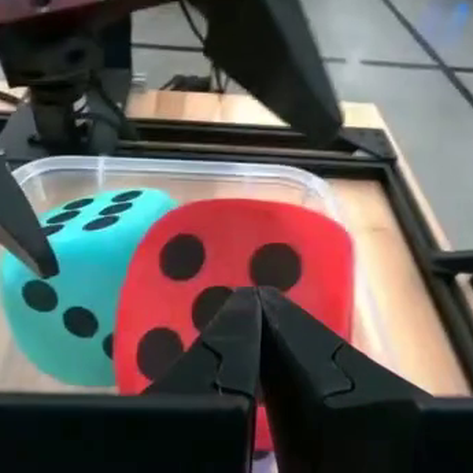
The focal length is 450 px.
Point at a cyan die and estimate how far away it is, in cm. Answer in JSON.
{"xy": [70, 288], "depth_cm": 19.7}
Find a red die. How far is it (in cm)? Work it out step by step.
Pixel: (228, 273)
Endpoints: (117, 307), (353, 251)
Size in the image = sqrt((353 - 117)^2 + (307 - 251)^2) = 243 px
True size ≈ 8.2 cm
Depth = focal length * true size / size in the image = 450 * 8.2 / 243 = 15.2 cm
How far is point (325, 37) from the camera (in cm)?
300.6
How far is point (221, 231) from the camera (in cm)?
15.1
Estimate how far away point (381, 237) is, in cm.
44.6
